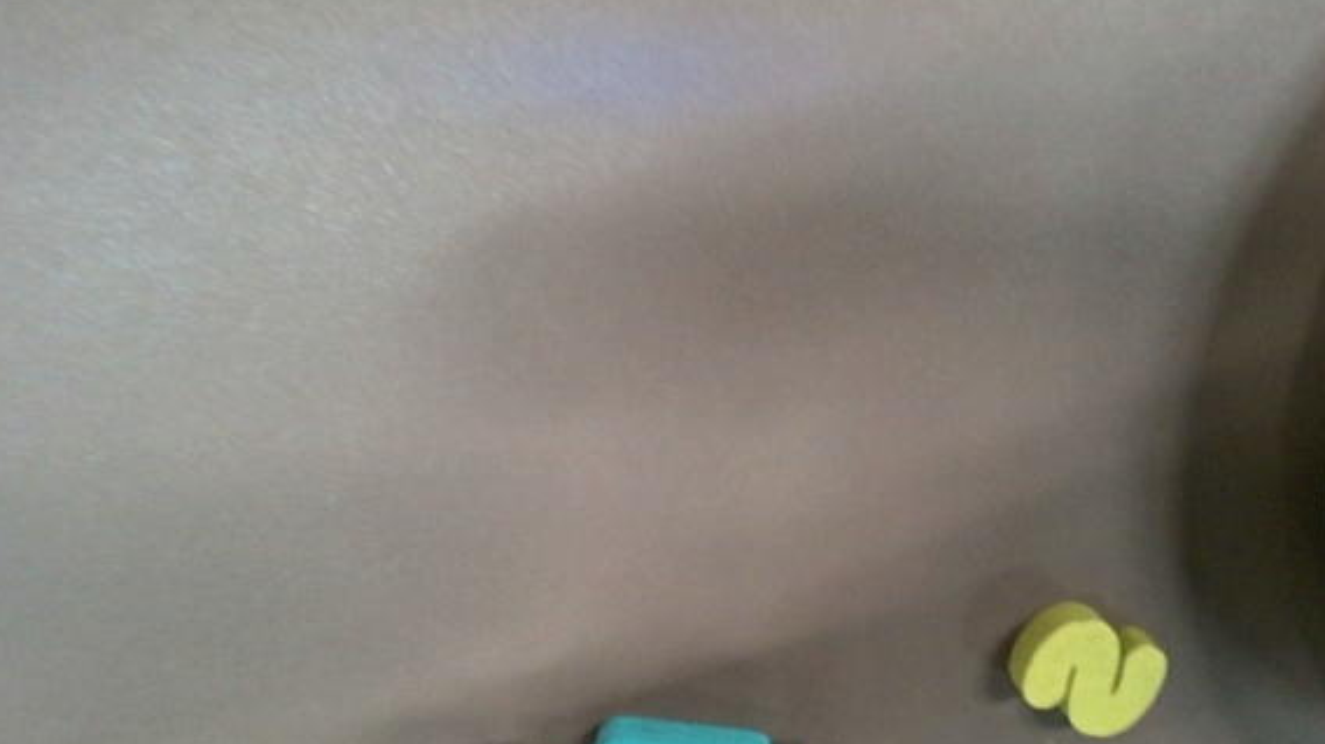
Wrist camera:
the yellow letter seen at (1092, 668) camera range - 15.5cm
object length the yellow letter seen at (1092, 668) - 2.7cm
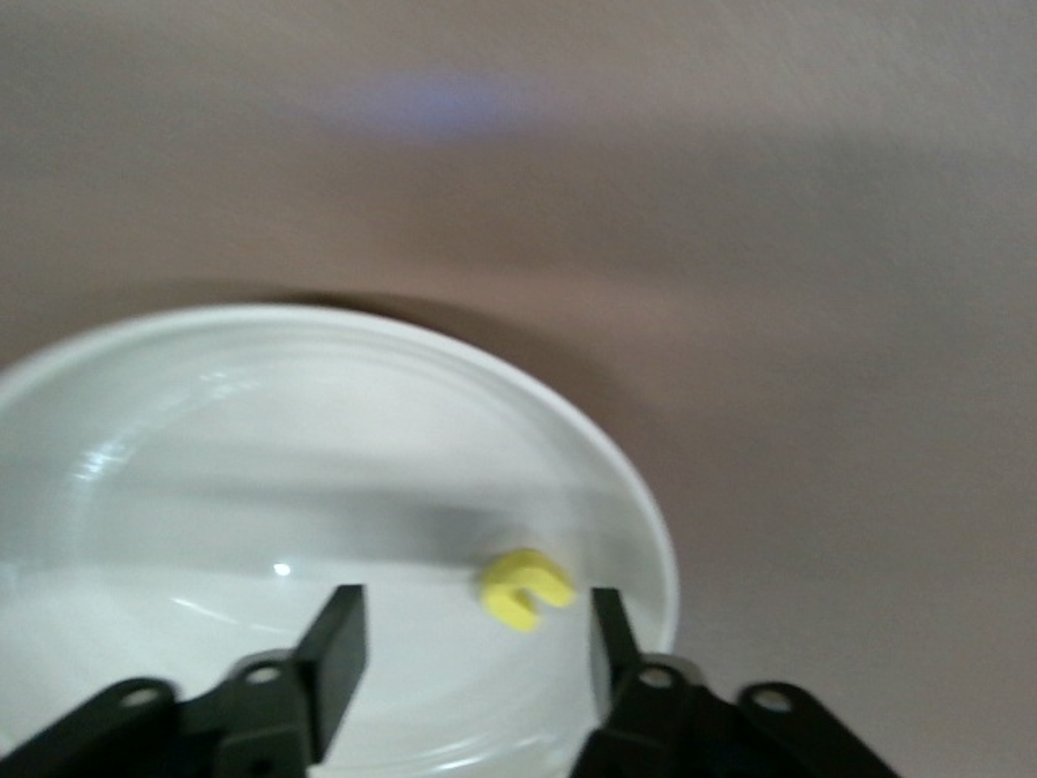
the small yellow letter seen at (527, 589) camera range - 19.7cm
